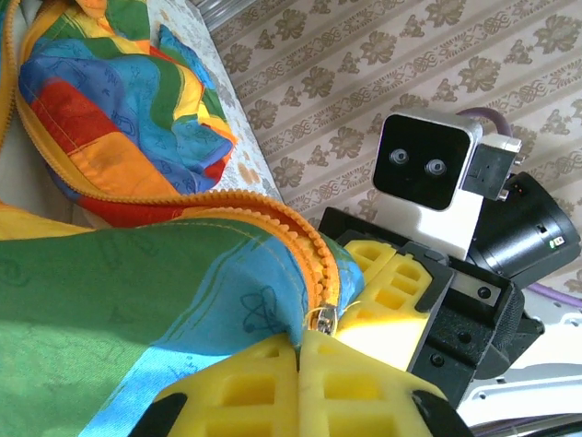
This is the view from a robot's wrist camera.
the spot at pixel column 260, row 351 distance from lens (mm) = 80
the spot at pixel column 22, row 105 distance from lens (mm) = 218
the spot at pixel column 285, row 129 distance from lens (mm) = 764
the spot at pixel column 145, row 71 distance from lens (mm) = 319
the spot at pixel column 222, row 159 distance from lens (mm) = 485
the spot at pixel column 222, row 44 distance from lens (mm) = 805
